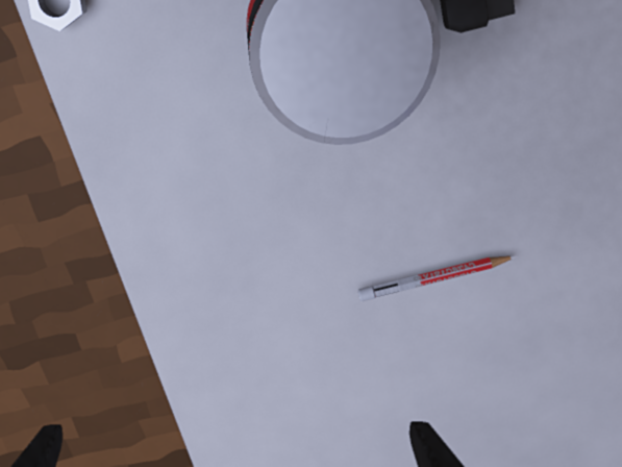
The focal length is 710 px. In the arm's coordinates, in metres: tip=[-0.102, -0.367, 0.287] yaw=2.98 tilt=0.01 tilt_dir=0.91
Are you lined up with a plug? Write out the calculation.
Plug: pixel (476, 3)
Going straight down, the gripper lands at: (237, 112)
Error right in the image: about 0.120 m
Error up in the image: about 0.058 m
Image right, in the arm's axes = (cos(yaw), sin(yaw)) = (cos(2.98), sin(2.98)) = (-0.987, 0.161)
Image up, in the arm's axes = (-sin(yaw), cos(yaw)) = (-0.161, -0.987)
Move = error right * image right + error up * image up = 0.120 * (-0.987, 0.161) + 0.058 * (-0.161, -0.987) = (-0.128, -0.038) m
Goal = tip + move = (-0.102, -0.367) + (-0.128, -0.038) = (-0.230, -0.405) m
Length of the move = sqrt((-0.128)^2 + (-0.038)^2) = 0.134 m
Lined up (within 0.02 m)? 0.134 >= 0.02, so no
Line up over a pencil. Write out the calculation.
Pencil: pixel (431, 277)
Going straight down, the gripper lands at: (237, 112)
Error right in the image: about 0.114 m
Error up in the image: about -0.098 m
Image right, in the arm's axes = (cos(yaw), sin(yaw)) = (cos(2.98), sin(2.98)) = (-0.987, 0.161)
Image up, in the arm's axes = (-sin(yaw), cos(yaw)) = (-0.161, -0.987)
Move = error right * image right + error up * image up = 0.114 * (-0.987, 0.161) + (-0.098) * (-0.161, -0.987) = (-0.097, 0.115) m
Goal = tip + move = (-0.102, -0.367) + (-0.097, 0.115) = (-0.199, -0.252) m
Length of the move = sqrt((-0.097)^2 + 0.115^2) = 0.150 m
Already lined up (within 0.02 m)? 0.150 >= 0.02, so no
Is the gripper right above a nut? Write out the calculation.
Nut: pixel (41, 6)
Going straight down, the gripper lands at: (237, 112)
Error right in the image: about -0.098 m
Error up in the image: about 0.057 m
Image right, in the arm's axes = (cos(yaw), sin(yaw)) = (cos(2.98), sin(2.98)) = (-0.987, 0.161)
Image up, in the arm's axes = (-sin(yaw), cos(yaw)) = (-0.161, -0.987)
Move = error right * image right + error up * image up = -0.098 * (-0.987, 0.161) + 0.057 * (-0.161, -0.987) = (0.088, -0.072) m
Goal = tip + move = (-0.102, -0.367) + (0.088, -0.072) = (-0.014, -0.439) m
Length of the move = sqrt(0.088^2 + (-0.072)^2) = 0.114 m
Lined up (within 0.02 m)? 0.114 >= 0.02, so no
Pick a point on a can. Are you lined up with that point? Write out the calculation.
Can: pixel (342, 49)
Going straight down, the gripper lands at: (237, 112)
Error right in the image: about 0.041 m
Error up in the image: about 0.049 m
Image right, in the arm's axes = (cos(yaw), sin(yaw)) = (cos(2.98), sin(2.98)) = (-0.987, 0.161)
Image up, in the arm's axes = (-sin(yaw), cos(yaw)) = (-0.161, -0.987)
Move = error right * image right + error up * image up = 0.041 * (-0.987, 0.161) + 0.049 * (-0.161, -0.987) = (-0.048, -0.042) m
Goal = tip + move = (-0.102, -0.367) + (-0.048, -0.042) = (-0.150, -0.409) m
Length of the move = sqrt((-0.048)^2 + (-0.042)^2) = 0.064 m
Lined up (within 0.02 m)? 0.064 >= 0.02, so no
